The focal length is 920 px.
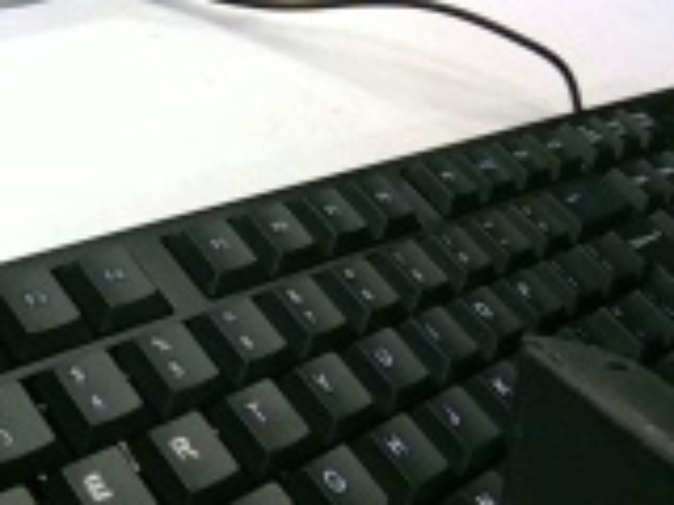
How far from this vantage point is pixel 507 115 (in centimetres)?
36.2

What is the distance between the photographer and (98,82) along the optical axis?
27.0 cm

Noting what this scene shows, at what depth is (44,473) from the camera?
149 mm

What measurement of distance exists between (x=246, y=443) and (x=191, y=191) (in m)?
0.10

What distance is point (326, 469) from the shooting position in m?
0.17

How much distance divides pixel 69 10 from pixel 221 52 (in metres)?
0.05

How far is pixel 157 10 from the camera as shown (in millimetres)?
315

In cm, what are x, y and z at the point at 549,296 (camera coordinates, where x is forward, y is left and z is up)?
(24.6, -5.3, -1.2)

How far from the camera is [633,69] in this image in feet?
1.47

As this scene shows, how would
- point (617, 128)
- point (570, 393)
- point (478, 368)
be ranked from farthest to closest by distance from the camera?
point (617, 128)
point (478, 368)
point (570, 393)

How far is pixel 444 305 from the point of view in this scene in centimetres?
23.4

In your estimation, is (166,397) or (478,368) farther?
(478,368)

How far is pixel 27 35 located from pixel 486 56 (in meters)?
0.19

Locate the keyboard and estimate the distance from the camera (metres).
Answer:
(292, 355), 0.193 metres

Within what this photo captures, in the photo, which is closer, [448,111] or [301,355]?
[301,355]

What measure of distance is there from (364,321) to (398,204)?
1.81 inches

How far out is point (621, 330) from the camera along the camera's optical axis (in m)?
0.25

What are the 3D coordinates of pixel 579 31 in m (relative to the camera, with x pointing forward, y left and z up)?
(0.457, -0.108, 0.100)
